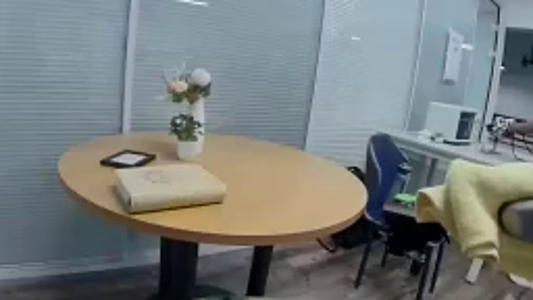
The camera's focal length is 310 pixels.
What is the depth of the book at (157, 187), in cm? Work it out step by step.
Actual size ≈ 22.6 cm
Opposite edges: (119, 192), (221, 181)
Apparent size = √((221 - 119)² + (192 - 181)²) = 103 px
Distance = focal length · actual size / apparent size = 310 · 22.6 / 103 = 68.0 cm
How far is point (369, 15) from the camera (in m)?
1.94
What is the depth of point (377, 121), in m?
2.21
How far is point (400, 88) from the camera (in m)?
2.27
